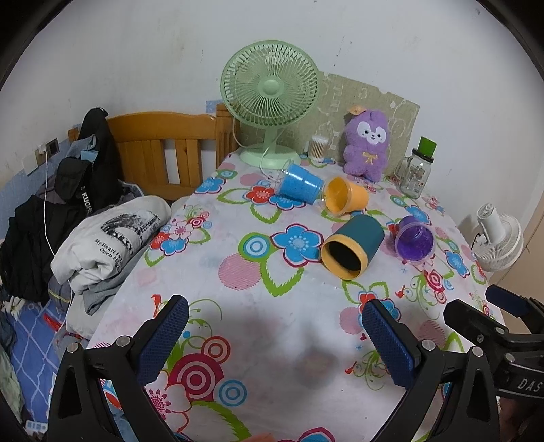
Looking at this photo, would you say the surface at (x=371, y=380) is nearer to the camera than the surface at (x=177, y=112)?
yep

Between the surface at (x=323, y=389) and the surface at (x=349, y=190), which is at greater depth? Reply in plain English.
Between the surface at (x=323, y=389) and the surface at (x=349, y=190), the one lying at greater depth is the surface at (x=349, y=190).

Work out how far the surface at (x=337, y=384) is from the camera's viewpoint. No need to be exact. Reply in plain English.
The surface at (x=337, y=384) appears at a camera distance of 0.17 meters.

How far is the surface at (x=217, y=338) from me, looking through this camera? No need to be exact. Reply in plain English.
The camera is separated from the surface at (x=217, y=338) by 0.20 meters.

Looking at this photo, what's the depth of the surface at (x=277, y=72)? No need to be exact. Reply in plain English.
The range from the camera to the surface at (x=277, y=72) is 0.33 meters.

Compute the norm of the vector from the surface at (x=371, y=380) to the surface at (x=217, y=338). No need to be exact. Reply in plain English.
The distance from the surface at (x=371, y=380) to the surface at (x=217, y=338) is 0.17 meters.

